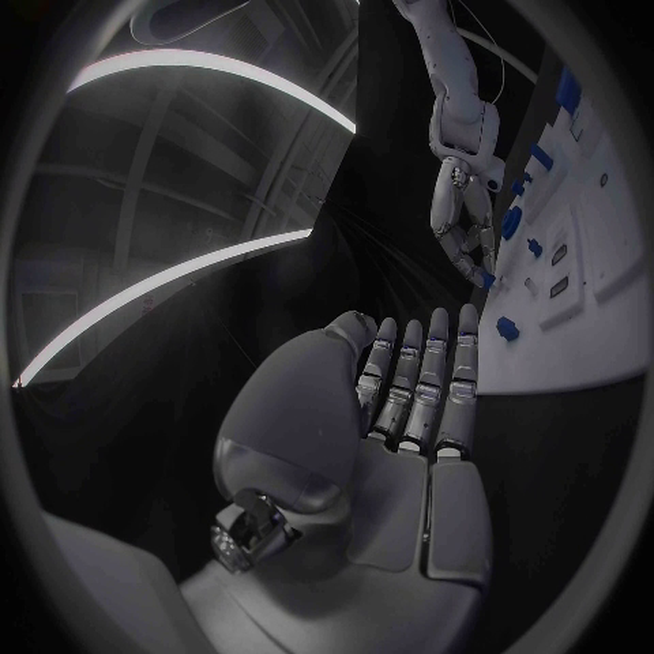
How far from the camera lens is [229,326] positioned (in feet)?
2.426

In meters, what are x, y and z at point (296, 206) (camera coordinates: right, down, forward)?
(-0.499, -1.427, 2.497)

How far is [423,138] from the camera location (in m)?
0.974

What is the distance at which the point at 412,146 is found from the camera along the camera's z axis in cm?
103.1

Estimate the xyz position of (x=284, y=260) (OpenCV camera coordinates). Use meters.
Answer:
(-0.306, -0.356, 1.183)

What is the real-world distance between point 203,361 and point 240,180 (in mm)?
1962

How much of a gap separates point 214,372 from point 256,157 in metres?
2.099

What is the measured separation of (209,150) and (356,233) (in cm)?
164.4

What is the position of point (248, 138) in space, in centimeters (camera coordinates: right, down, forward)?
(-88.9, -165.4, 151.8)

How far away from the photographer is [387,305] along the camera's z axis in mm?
1043

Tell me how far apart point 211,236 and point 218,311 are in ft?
5.569

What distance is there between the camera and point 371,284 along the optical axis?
1.112 meters

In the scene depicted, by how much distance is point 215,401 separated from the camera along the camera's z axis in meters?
0.539

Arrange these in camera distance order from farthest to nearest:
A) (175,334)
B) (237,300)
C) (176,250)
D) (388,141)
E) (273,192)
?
1. (273,192)
2. (176,250)
3. (388,141)
4. (237,300)
5. (175,334)

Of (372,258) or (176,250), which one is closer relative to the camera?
(372,258)

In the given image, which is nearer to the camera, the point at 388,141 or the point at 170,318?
the point at 170,318

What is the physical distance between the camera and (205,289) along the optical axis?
80.5 centimetres

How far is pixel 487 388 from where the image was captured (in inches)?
6.09

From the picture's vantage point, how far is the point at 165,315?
62.7 centimetres

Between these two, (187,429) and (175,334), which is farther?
(175,334)

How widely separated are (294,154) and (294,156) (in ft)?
0.049

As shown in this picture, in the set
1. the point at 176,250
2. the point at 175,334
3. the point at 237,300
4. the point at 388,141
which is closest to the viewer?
the point at 175,334

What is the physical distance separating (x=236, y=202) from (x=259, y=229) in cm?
47.0
